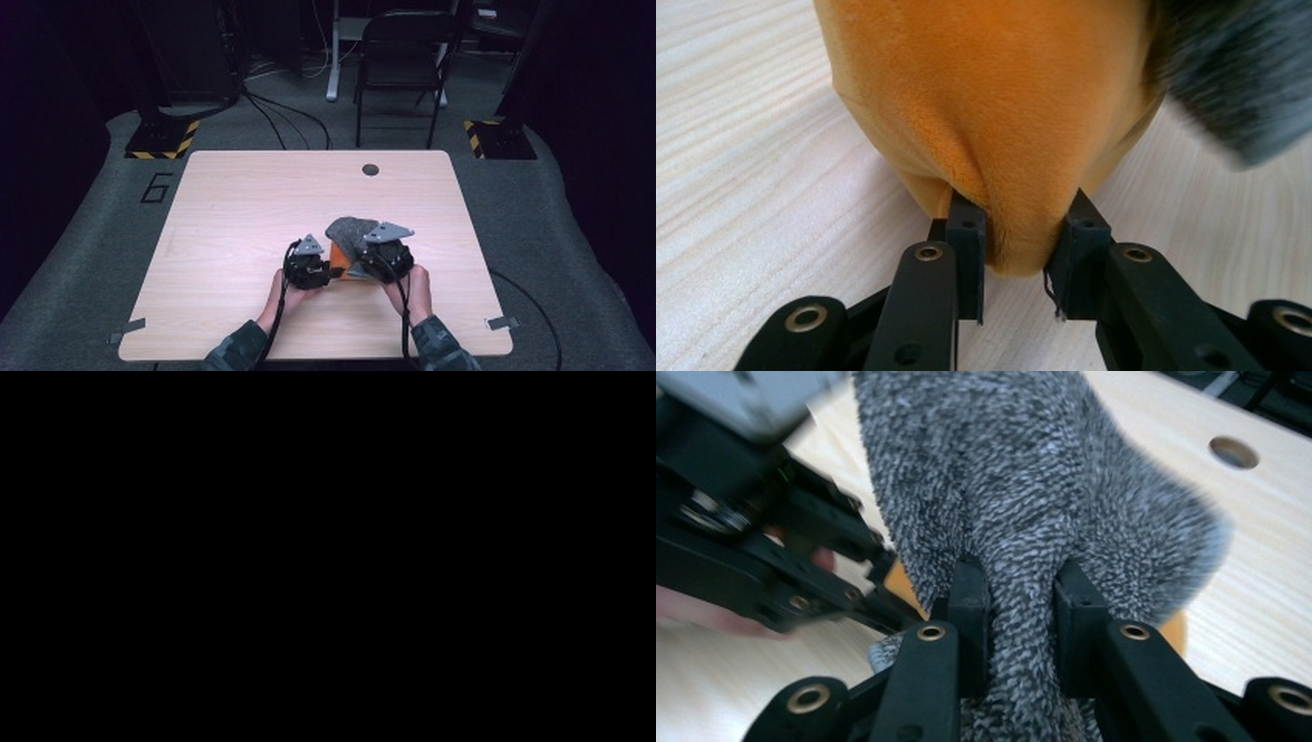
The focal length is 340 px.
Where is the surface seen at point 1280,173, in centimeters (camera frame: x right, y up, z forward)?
(19.7, 0.8, 22.1)

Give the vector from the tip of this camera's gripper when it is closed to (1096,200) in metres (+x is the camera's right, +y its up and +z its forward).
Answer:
(0.048, 0.000, 0.058)

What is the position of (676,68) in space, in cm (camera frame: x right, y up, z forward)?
(-14.8, 5.6, 16.1)

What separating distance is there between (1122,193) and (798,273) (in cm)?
15.4

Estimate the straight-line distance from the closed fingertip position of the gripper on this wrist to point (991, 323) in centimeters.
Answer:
4.6

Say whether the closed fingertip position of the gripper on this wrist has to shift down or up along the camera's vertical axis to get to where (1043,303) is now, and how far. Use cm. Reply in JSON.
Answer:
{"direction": "down", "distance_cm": 4.0}

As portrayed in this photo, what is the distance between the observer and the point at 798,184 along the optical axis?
140 mm

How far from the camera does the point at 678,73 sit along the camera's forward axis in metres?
0.159

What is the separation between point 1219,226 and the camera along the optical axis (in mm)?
181

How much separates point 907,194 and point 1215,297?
14.9cm

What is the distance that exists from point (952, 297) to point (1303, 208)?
0.251 m

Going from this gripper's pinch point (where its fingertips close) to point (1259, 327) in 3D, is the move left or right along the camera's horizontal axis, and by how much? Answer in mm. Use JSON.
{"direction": "right", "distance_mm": 36}

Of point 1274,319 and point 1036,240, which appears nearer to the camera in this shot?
point 1274,319

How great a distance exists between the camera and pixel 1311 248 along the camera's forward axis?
18.7 centimetres

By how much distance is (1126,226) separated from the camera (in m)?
0.166

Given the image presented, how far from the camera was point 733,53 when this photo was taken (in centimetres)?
17.4

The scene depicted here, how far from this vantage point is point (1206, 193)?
0.193m

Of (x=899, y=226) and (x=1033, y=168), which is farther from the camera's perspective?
(x=899, y=226)

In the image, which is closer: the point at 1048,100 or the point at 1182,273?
the point at 1048,100

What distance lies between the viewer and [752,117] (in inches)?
6.05

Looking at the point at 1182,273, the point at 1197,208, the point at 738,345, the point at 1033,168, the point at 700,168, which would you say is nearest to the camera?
the point at 1033,168

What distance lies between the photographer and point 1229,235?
0.178 meters

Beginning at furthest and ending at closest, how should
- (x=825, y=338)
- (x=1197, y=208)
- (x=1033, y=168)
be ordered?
(x=1197, y=208) → (x=1033, y=168) → (x=825, y=338)

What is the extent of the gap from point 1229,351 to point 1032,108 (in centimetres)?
5.0

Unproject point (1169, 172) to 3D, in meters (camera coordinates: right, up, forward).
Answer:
(0.109, 0.008, 0.197)

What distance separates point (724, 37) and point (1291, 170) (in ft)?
1.171

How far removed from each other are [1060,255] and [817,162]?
117 mm
